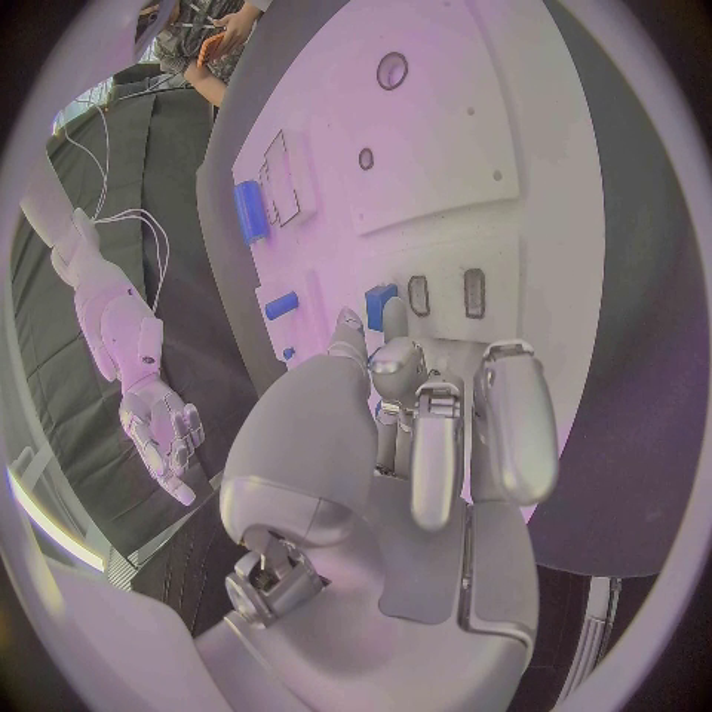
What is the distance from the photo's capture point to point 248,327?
17.38 inches

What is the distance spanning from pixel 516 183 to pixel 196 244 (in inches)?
43.94

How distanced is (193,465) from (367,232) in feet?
4.36

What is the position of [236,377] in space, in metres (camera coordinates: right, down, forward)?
(-0.732, 0.091, 1.060)

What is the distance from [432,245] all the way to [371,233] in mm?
50

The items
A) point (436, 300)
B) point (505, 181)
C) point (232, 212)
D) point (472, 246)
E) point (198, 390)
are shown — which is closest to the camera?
point (505, 181)

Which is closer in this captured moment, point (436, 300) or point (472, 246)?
point (472, 246)

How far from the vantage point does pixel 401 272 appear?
0.13 m

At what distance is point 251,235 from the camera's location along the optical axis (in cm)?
20.8

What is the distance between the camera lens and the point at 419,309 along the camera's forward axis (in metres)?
0.14

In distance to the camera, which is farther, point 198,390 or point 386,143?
point 198,390

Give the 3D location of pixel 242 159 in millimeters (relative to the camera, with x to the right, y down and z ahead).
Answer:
(-170, -231, 207)

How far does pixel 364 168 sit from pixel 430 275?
0.248ft

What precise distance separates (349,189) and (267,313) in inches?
5.21

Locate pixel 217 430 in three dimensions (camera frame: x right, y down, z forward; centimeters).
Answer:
(-87.9, 35.9, 102.4)

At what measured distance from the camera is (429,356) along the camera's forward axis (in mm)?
155

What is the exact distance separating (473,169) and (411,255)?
0.06m

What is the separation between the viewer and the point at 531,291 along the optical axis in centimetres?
8.7

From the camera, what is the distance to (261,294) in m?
0.29

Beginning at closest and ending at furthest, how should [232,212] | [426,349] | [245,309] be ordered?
[426,349]
[232,212]
[245,309]

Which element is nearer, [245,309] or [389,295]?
[389,295]

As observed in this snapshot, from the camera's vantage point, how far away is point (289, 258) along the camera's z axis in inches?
8.66

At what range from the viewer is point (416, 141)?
0.09 m
